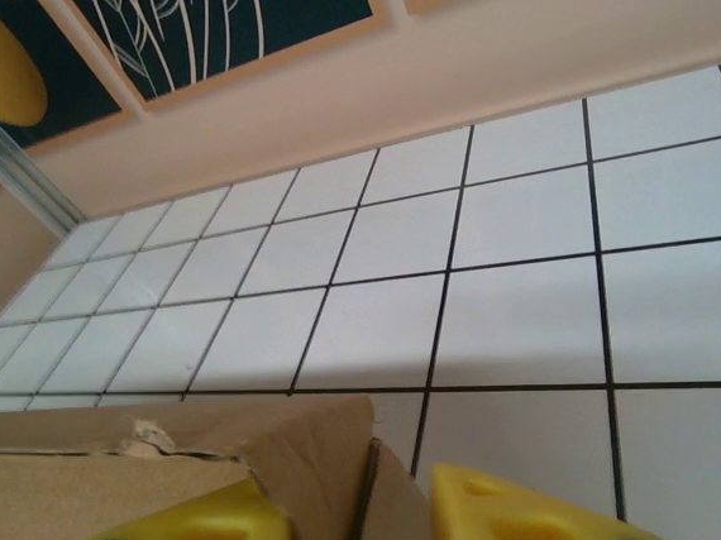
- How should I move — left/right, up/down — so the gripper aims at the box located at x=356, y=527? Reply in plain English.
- Jog 3 mm to the left and 4 mm down.
